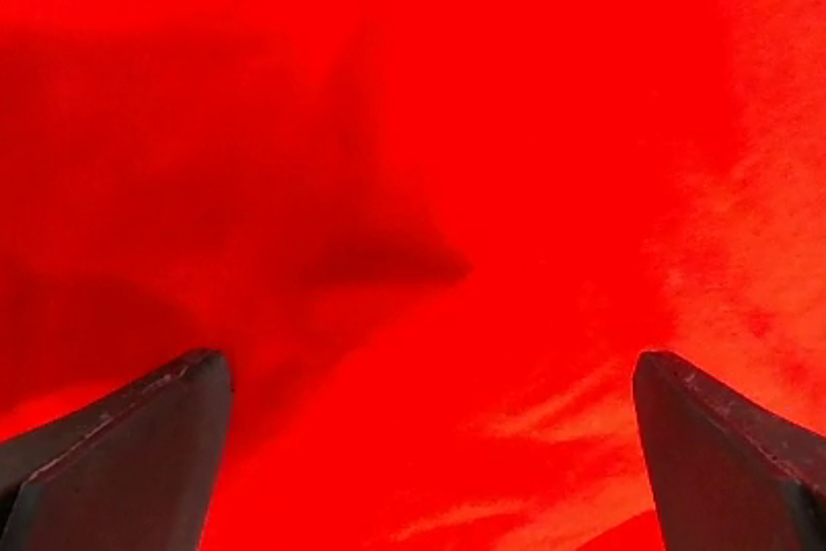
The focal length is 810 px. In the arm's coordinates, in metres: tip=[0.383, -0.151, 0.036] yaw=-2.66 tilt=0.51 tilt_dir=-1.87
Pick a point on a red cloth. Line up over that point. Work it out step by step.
Red cloth: pixel (436, 93)
Spot straight below the gripper: (400, 312)
Error right in the picture ~ 0.009 m
Error up in the picture ~ 0.044 m
Picture right, in the arm's axes = (cos(yaw), sin(yaw)) = (cos(-2.66), sin(-2.66)) = (-0.886, -0.463)
Picture up, in the arm's axes = (-sin(yaw), cos(yaw)) = (0.463, -0.886)
Move = error right * picture right + error up * picture up = 0.009 * (-0.886, -0.463) + 0.044 * (0.463, -0.886) = (0.012, -0.043) m
Goal = tip + move = (0.383, -0.151) + (0.012, -0.043) = (0.395, -0.194) m
Distance to move = sqrt(0.012**2 + (-0.043)**2) = 0.045 m
Lined up before the move (within 0.02 m)? 0.045 >= 0.02, so no
